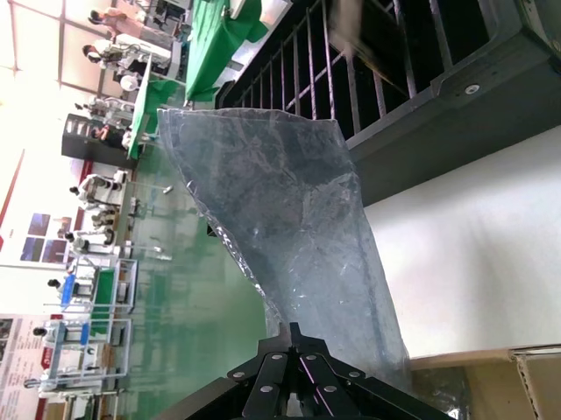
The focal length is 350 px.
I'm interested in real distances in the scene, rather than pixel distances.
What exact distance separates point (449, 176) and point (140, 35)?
252.86 inches

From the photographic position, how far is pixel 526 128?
0.346 metres

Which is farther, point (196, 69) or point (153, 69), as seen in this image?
point (153, 69)

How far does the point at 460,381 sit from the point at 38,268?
8.547m

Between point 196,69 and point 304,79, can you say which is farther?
point 196,69

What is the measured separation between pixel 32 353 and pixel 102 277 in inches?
82.16

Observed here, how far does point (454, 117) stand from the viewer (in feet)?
1.089

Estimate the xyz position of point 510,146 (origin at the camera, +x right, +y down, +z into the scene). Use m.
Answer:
(0.256, -0.068, 0.375)

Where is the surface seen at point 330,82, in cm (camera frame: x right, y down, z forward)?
(7.2, -17.1, 46.6)

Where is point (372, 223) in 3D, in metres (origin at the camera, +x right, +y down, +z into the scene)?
(0.143, 0.023, 0.524)

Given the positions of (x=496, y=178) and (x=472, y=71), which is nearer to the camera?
(x=472, y=71)

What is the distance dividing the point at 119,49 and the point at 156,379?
16.681 feet

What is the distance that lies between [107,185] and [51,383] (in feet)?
12.424

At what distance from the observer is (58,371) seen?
5907 millimetres

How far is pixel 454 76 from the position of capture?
0.901ft

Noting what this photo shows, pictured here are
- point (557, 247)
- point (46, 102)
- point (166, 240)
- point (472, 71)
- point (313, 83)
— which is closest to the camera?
point (472, 71)

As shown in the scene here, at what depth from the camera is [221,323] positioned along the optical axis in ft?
9.933

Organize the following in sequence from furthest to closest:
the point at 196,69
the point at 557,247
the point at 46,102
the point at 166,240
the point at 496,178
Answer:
1. the point at 46,102
2. the point at 166,240
3. the point at 196,69
4. the point at 496,178
5. the point at 557,247

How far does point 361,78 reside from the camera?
42.8 cm

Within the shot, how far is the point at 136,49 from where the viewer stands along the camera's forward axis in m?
5.546

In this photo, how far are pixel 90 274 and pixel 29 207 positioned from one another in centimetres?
226.0

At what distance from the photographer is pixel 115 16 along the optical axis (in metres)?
5.527

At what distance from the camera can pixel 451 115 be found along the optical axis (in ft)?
1.077
